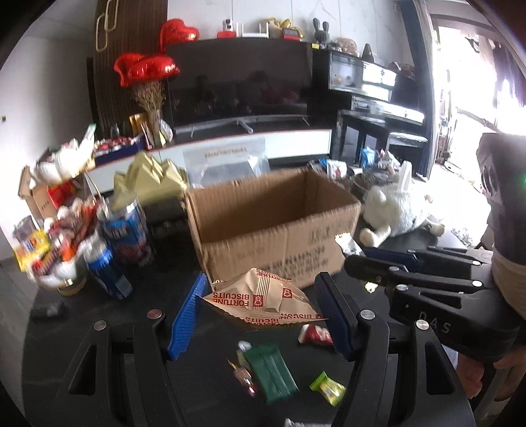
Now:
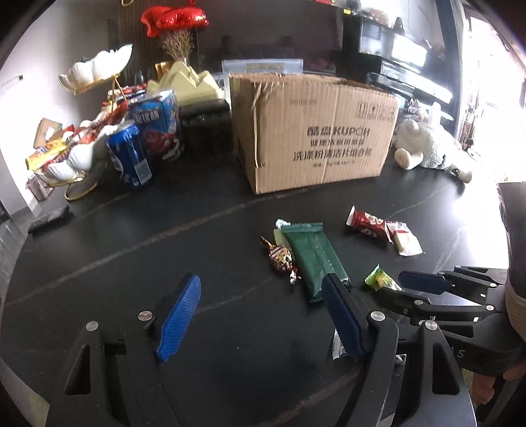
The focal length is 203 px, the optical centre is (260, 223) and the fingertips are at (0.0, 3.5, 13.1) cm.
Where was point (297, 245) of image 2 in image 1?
[254, 367]
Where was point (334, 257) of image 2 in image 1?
[286, 371]
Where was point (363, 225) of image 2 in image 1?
[313, 341]
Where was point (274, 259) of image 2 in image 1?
[237, 378]
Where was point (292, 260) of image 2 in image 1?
[251, 379]
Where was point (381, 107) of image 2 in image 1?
[337, 224]
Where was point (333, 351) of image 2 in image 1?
out of view
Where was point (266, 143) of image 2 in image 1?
[221, 288]
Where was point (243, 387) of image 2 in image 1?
out of view
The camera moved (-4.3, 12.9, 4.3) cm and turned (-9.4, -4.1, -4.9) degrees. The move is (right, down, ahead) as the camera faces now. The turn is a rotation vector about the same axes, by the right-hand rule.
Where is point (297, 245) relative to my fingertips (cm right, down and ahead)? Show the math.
Same point in image 1: (254, 367)
Lens distortion: too large to triangulate
Depth ≈ 20.4 cm
Right of the camera = (x − centre x) × depth / focal length = (297 − 260) × 20.4 / 203 = 3.7 cm
Down from the camera = (y − centre y) × depth / focal length = (245 − 223) × 20.4 / 203 = 2.2 cm
From the fingertips = (right, down, depth) − fingertips = (3.7, 2.2, 20.4) − (0.0, 3.5, 13.1) = (3.7, -1.3, 7.3) cm
Would the fingertips close on that exact spot? no
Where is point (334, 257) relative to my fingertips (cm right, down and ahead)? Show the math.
Same point in image 1: (286, 371)
Lens distortion: too large to triangulate
Depth ≈ 20.1 cm
Right of the camera ≈ 7.8 cm
Down from the camera ≈ 3.6 cm
From the fingertips = (right, down, depth) − fingertips = (7.8, 3.6, 20.1) − (0.0, 3.5, 13.1) = (7.8, 0.1, 7.0) cm
Would the fingertips close on that exact spot? no
